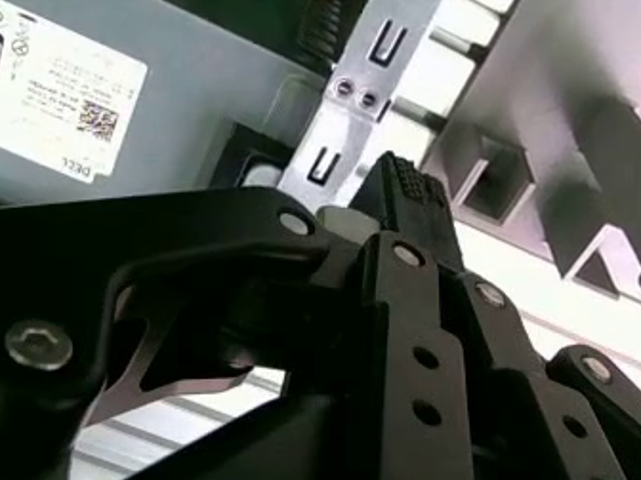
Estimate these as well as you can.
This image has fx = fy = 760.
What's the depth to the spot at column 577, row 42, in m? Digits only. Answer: 0.348
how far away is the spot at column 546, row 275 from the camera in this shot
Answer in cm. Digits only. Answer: 42.2
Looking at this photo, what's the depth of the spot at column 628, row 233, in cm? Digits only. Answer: 29.6
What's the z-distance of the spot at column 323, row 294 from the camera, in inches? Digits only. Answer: 4.5
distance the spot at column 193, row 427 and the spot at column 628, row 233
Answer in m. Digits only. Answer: 0.290
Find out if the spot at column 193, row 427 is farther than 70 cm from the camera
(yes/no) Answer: No.
